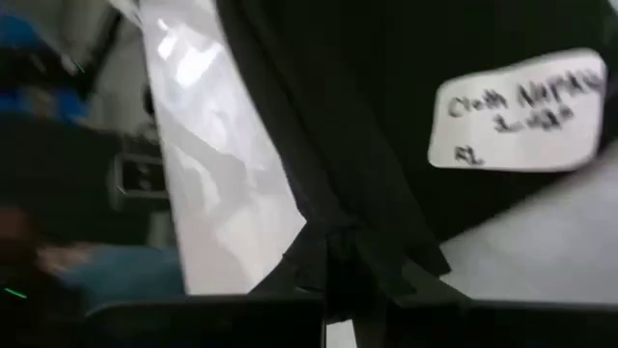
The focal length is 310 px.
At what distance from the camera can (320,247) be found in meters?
0.079

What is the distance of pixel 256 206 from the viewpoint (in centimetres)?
19.2

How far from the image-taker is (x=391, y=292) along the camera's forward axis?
0.199ft

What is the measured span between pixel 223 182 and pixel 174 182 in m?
0.072

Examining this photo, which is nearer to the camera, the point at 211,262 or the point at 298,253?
the point at 298,253

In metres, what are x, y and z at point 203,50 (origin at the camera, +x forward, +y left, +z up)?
(0.262, 0.090, 0.105)

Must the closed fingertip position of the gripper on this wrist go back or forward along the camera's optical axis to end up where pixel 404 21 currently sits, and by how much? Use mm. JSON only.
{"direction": "forward", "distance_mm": 33}

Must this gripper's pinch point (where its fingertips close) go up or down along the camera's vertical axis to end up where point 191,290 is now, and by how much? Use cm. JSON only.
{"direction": "down", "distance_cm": 6.5}

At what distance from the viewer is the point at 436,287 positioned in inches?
2.42

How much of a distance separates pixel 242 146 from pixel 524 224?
16.2 centimetres

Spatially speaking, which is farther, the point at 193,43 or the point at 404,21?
the point at 193,43

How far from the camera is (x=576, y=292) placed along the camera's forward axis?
0.092 m

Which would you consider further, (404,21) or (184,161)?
(184,161)

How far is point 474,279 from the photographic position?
11.0cm

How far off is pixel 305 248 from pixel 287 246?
0.095 meters

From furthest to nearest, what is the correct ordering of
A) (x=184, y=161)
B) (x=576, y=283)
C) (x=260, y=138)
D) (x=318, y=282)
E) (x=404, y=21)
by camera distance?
1. (x=184, y=161)
2. (x=260, y=138)
3. (x=404, y=21)
4. (x=576, y=283)
5. (x=318, y=282)

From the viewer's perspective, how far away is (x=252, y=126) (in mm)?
205

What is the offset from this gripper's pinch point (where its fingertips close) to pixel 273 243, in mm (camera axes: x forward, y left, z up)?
(69, 31, -20)

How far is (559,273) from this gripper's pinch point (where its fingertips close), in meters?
0.069

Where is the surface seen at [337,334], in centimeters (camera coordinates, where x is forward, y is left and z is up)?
(14.4, -1.3, -7.4)

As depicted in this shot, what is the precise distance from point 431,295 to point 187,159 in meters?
0.235

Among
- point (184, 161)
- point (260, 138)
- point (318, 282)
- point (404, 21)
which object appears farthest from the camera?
point (184, 161)

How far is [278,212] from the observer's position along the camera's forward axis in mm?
179

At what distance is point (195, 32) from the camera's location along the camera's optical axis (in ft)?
0.907

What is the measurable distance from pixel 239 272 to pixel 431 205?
12.5 cm

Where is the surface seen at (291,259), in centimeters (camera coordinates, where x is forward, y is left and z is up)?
(7.3, 0.4, -2.0)
